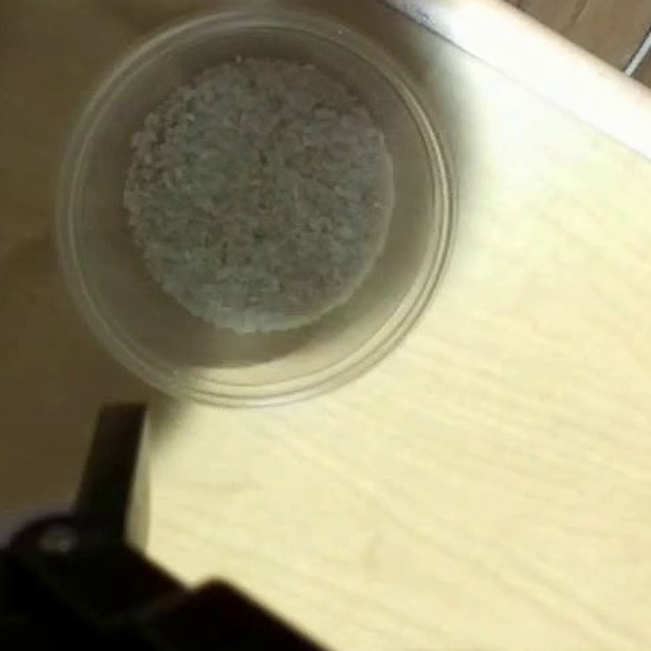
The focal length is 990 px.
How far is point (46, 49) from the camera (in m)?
0.385
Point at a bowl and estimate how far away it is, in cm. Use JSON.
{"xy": [216, 365], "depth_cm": 40.9}
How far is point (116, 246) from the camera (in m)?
0.409
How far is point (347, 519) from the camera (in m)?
0.455
